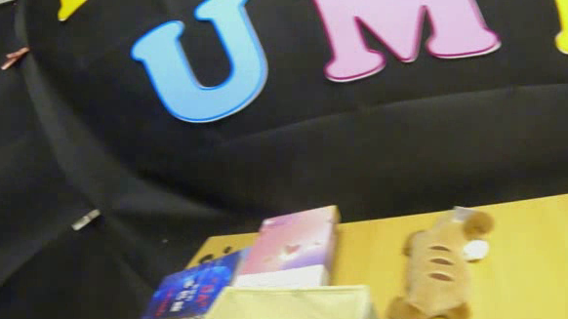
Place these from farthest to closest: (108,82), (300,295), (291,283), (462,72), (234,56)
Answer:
(108,82) → (234,56) → (462,72) → (291,283) → (300,295)

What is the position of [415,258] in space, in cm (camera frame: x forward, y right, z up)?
(43.6, 19.9, -16.9)

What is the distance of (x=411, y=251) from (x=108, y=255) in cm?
97.0

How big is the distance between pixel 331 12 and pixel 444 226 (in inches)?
20.48

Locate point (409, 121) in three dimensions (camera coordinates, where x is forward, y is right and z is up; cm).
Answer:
(63.5, 25.8, 9.9)

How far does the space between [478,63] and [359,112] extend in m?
0.28

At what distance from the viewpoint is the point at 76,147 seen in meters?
0.93

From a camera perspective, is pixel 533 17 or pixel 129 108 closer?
pixel 533 17

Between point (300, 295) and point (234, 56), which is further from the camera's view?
point (234, 56)

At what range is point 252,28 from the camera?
2.140 feet

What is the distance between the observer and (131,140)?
2.892 feet

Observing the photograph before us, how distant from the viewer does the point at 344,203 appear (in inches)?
29.82

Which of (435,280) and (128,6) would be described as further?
(128,6)

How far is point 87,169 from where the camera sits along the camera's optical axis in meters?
0.94

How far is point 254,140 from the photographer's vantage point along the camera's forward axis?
2.505 ft

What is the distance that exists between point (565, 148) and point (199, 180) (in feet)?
3.10

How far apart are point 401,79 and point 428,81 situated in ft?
0.18

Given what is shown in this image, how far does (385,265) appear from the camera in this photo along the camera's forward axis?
20.44 inches

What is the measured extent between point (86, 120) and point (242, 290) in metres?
0.88

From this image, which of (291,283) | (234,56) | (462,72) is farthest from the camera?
(234,56)

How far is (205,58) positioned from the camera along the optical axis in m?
0.71

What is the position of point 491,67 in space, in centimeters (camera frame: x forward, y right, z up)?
(53.7, 40.8, 24.0)

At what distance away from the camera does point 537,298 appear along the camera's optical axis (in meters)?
0.31
